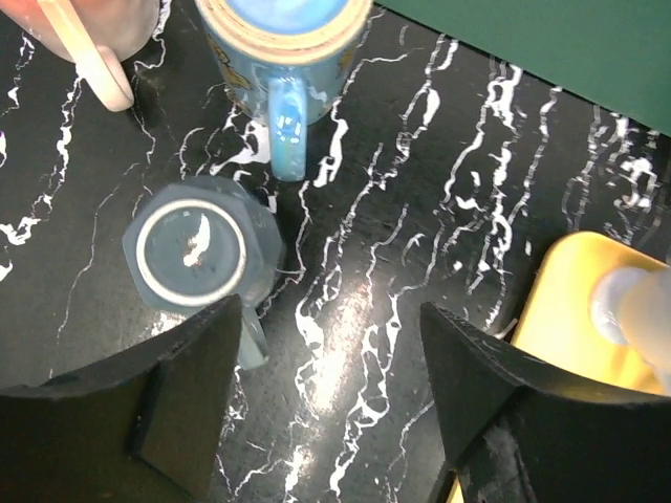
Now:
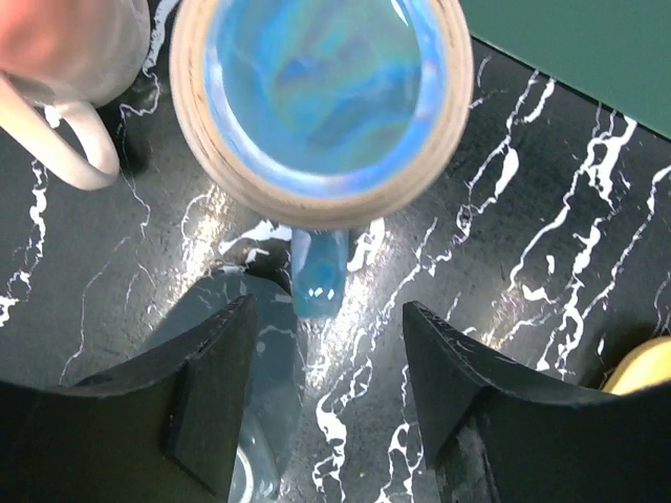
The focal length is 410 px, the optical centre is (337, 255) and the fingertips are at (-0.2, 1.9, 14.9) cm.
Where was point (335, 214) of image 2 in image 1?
[295, 46]
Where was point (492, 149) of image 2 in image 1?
[417, 90]
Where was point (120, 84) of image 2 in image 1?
[136, 41]
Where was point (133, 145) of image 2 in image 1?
[142, 93]
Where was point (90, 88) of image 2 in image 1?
[117, 36]
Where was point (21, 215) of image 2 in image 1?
[50, 146]
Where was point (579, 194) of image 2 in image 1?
[488, 123]
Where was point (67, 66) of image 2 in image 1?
[107, 7]
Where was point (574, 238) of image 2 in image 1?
[490, 157]
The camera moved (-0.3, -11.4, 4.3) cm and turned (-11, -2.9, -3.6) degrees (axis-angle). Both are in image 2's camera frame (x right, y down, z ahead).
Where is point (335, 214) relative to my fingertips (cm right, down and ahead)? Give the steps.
Match in image 1: (295, 46)
Lens distortion: small
Without the rotation = (295, 46) rotated by (11, 2.9, 3.6) degrees = (329, -66)
Shift in y = -66 − 214 = -280 px
Pixels from centre = -66 − 255 = -321 px
Depth = (focal length × move down − pixels from centre × move ahead) ÷ shift = (410 × (-11.4) − (-321) × 4.3) ÷ (-280) = (-4674 − (-1380.3)) ÷ (-280) = -3293.7 ÷ (-280) = 11.8 cm
Right of the camera = (x − centre x) × depth ÷ focal length = (335 − 337) × 11.8 ÷ 410 = -0.1 cm
Down from the camera = (y − centre y) × depth ÷ focal length = (214 − 255) × 11.8 ÷ 410 = -1.2 cm
From the fingertips = (right, down, depth) − fingertips = (-0.1, -1.2, 11.8) − (-0.2, 1.9, 14.9) = (0.1, -3.1, -3.1) cm
Between the fingers? no
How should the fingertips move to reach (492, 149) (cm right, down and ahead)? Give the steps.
Match in image 1: (417, 90)
Lens distortion: small
Without the rotation = (417, 90) rotated by (11, 2.9, 3.6) degrees = (463, -6)
Shift in y = -6 − 149 = -155 px
Pixels from centre = -6 − 255 = -261 px
Depth = (focal length × move down − pixels from centre × move ahead) ÷ shift = (410 × (-11.4) − (-261) × 4.3) ÷ (-155) = (-4674 − (-1122.3)) ÷ (-155) = -3551.7 ÷ (-155) = 22.9 cm
Right of the camera = (x − centre x) × depth ÷ focal length = (492 − 337) × 22.9 ÷ 410 = 8.7 cm
Down from the camera = (y − centre y) × depth ÷ focal length = (149 − 255) × 22.9 ÷ 410 = -5.9 cm
From the fingertips = (right, down, depth) − fingertips = (8.7, -5.9, 22.9) − (-0.2, 1.9, 14.9) = (8.9, -7.8, 8.0) cm
Between the fingers? no
